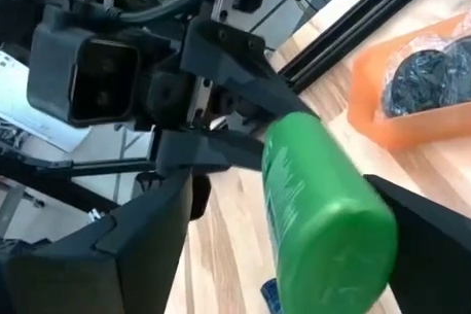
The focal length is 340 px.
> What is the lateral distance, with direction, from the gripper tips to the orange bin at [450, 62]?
8.5 in right
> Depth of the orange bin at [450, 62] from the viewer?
14.4 in
